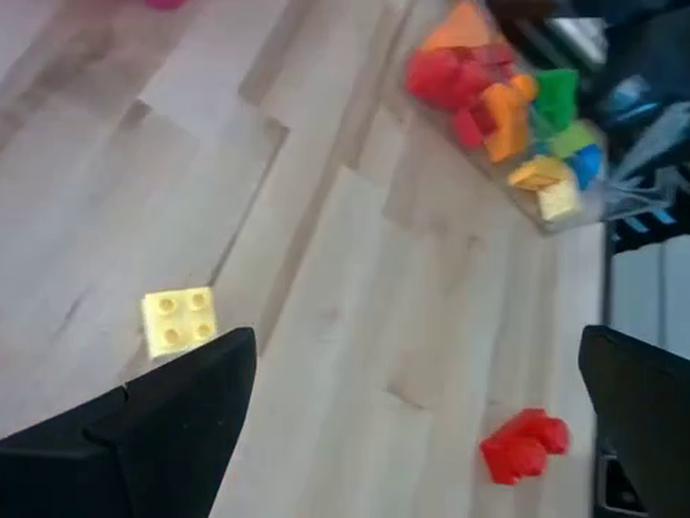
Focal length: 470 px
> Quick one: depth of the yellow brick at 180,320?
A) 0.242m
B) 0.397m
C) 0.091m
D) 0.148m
A)
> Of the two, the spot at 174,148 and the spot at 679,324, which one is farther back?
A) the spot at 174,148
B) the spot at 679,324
B)
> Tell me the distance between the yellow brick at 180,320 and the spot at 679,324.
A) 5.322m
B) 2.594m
B)
